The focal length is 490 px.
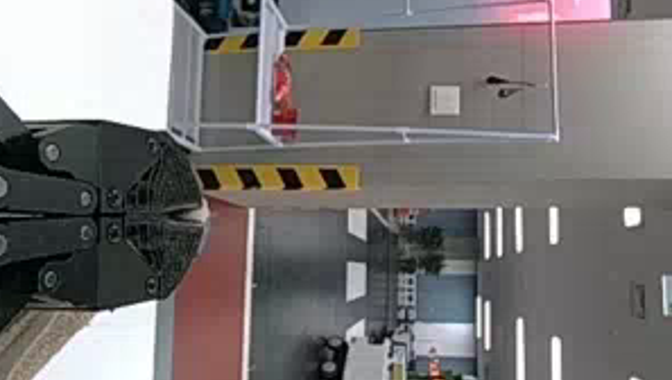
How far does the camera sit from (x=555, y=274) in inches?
234.87

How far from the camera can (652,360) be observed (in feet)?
10.715

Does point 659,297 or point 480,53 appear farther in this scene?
point 659,297

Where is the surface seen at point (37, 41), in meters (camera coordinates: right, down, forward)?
(-0.234, -0.116, 0.402)

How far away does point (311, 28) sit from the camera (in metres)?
2.237

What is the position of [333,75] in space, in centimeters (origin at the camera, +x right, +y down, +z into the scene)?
(-0.6, -49.8, 217.8)

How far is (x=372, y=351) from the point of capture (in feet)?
16.215

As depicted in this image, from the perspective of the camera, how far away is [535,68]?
2.009 meters

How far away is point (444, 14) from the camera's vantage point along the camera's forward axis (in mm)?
2120

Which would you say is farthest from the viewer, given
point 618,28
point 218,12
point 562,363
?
point 562,363

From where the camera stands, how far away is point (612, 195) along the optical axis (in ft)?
7.243

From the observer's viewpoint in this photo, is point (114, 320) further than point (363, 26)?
No

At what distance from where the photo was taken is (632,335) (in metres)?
3.615

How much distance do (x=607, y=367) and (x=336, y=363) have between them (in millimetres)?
2561

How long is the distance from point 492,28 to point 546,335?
5.431 metres

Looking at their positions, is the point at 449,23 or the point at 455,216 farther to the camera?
the point at 455,216

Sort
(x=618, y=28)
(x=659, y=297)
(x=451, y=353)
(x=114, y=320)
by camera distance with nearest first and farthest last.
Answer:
(x=114, y=320), (x=618, y=28), (x=659, y=297), (x=451, y=353)

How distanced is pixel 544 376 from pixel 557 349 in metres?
0.870

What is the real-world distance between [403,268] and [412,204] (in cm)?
1197.9

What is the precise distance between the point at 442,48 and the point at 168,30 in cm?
170.8

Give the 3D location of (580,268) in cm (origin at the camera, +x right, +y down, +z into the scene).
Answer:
(257.3, 82.1, 496.2)

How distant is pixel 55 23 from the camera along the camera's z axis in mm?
422

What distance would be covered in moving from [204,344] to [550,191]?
183.7cm
